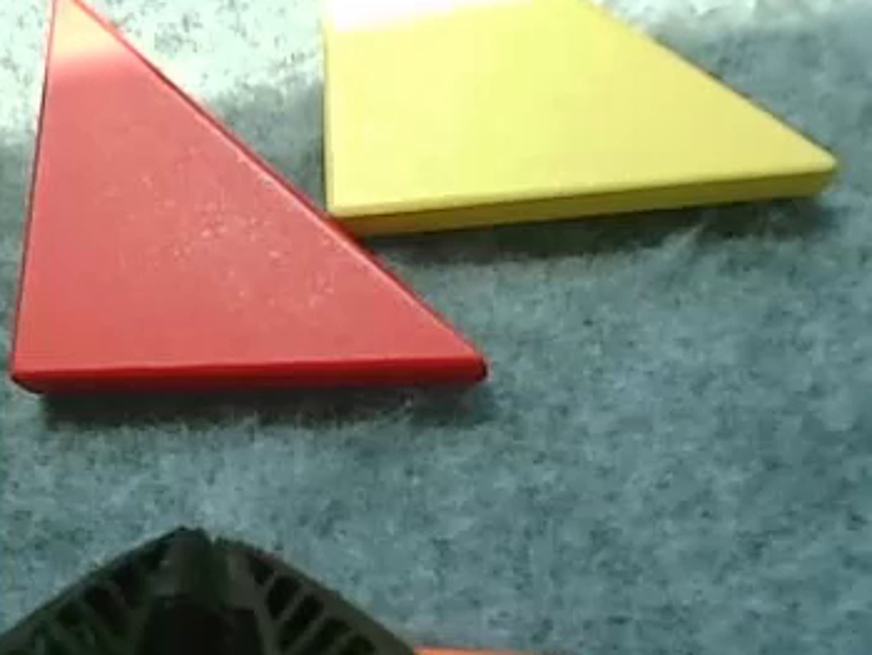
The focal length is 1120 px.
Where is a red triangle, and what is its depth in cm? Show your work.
Location: (180, 270)
Opposite edges: (89, 387), (275, 177)
Size in pixels = √((275 − 89)² + (387 − 177)²) = 281 px
True size ≈ 4.0 cm
Depth = focal length × true size ÷ size in pixels = 1120 × 4.0 ÷ 281 = 15.9 cm
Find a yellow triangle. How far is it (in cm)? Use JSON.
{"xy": [489, 95], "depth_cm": 16.1}
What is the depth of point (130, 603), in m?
0.114
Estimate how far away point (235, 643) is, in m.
0.112
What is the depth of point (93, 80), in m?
0.174
